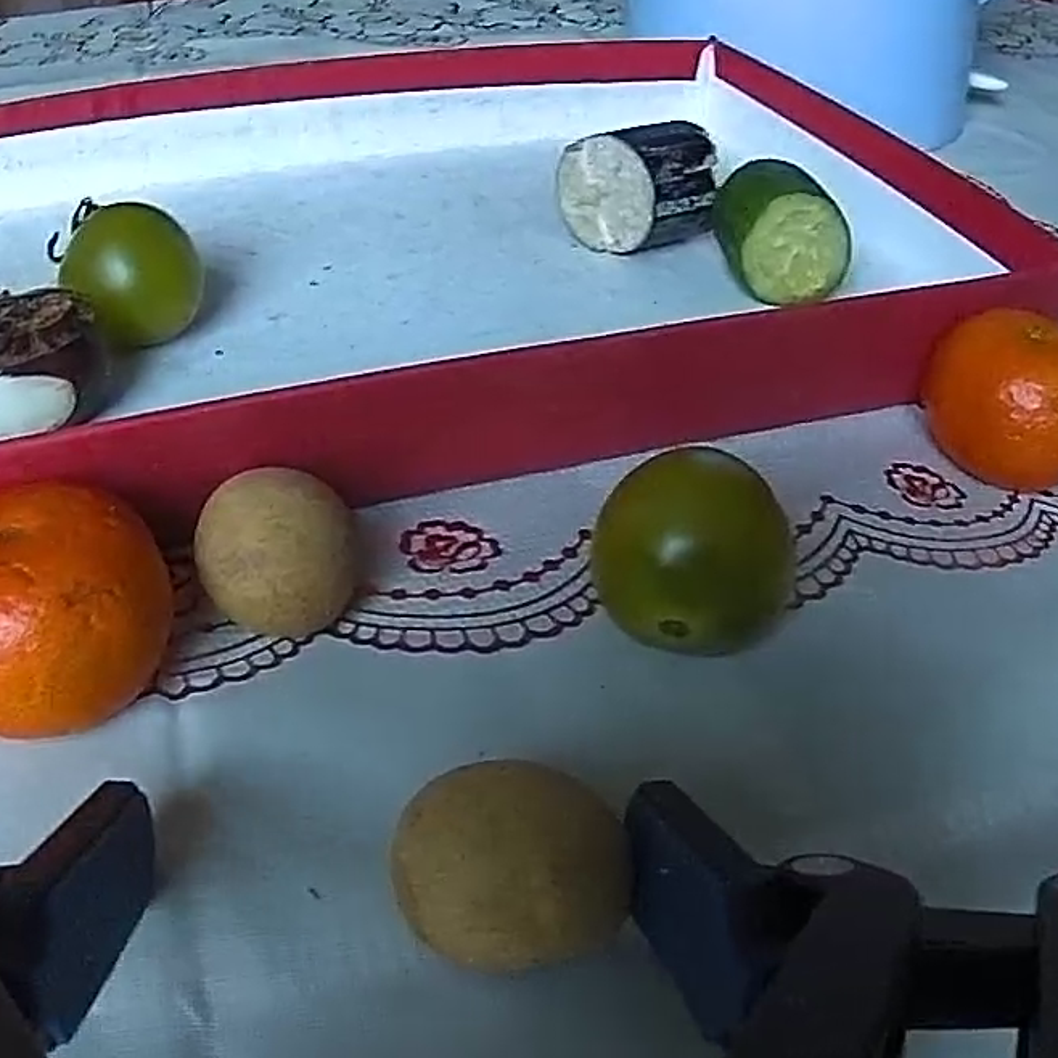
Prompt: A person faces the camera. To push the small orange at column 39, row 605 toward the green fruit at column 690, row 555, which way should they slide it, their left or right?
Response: left

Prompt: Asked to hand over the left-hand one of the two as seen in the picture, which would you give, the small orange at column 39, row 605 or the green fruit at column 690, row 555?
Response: the small orange

